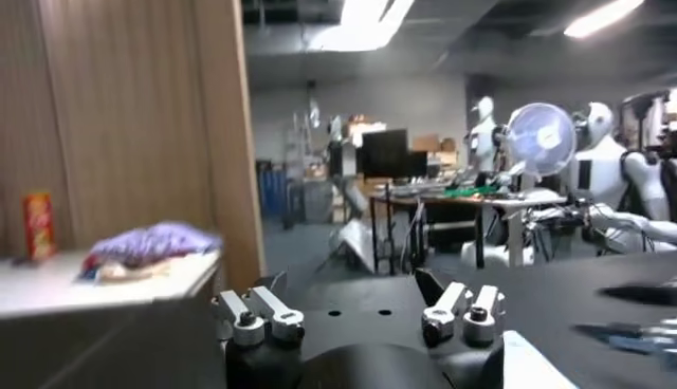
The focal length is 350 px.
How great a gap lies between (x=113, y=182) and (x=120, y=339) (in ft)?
3.27

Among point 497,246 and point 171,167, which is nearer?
point 171,167

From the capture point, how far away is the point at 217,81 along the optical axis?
1173 millimetres

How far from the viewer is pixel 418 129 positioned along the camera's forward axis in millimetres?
7170

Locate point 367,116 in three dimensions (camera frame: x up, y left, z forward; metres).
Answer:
(1.658, -0.598, 7.294)

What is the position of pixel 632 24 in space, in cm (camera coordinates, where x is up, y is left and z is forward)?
(289.8, -496.6, 584.5)

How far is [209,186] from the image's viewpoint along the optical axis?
139.9 cm

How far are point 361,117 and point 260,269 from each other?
6575 millimetres

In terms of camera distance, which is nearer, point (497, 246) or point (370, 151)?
point (370, 151)

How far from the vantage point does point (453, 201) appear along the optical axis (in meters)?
2.02

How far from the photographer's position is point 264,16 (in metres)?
5.90

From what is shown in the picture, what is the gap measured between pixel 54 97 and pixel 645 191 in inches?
98.34

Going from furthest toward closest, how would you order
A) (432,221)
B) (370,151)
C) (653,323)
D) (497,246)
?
(432,221) > (497,246) > (370,151) > (653,323)

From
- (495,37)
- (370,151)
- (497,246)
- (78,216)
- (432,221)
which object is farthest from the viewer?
(495,37)

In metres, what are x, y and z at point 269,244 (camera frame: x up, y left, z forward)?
(-0.670, 0.961, 4.793)

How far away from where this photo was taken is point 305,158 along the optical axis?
7454mm

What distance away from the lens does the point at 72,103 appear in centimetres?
120.7

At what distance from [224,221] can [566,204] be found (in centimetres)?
154.9

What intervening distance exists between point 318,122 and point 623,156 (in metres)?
6.16

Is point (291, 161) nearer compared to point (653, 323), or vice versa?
point (653, 323)

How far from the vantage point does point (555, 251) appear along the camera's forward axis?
3.34 meters

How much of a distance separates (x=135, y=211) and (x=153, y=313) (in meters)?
0.89

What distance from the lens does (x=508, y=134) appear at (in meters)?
1.67
